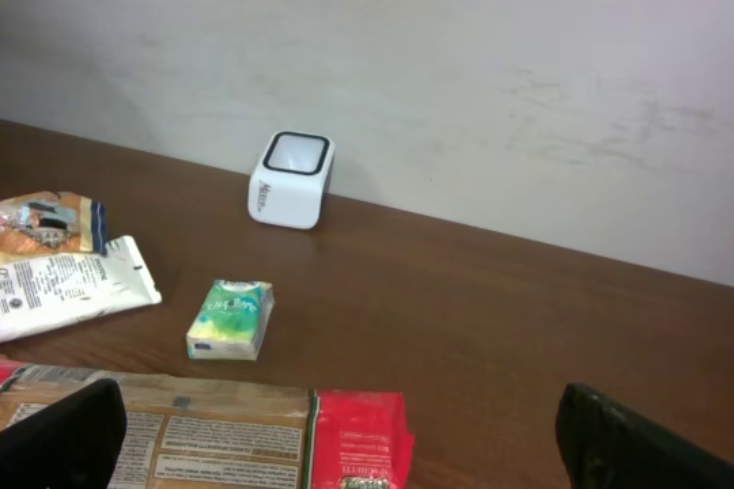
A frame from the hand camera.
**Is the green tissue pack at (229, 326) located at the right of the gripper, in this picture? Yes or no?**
no

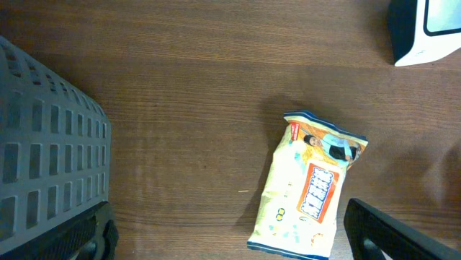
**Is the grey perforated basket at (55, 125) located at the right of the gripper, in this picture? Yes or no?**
no

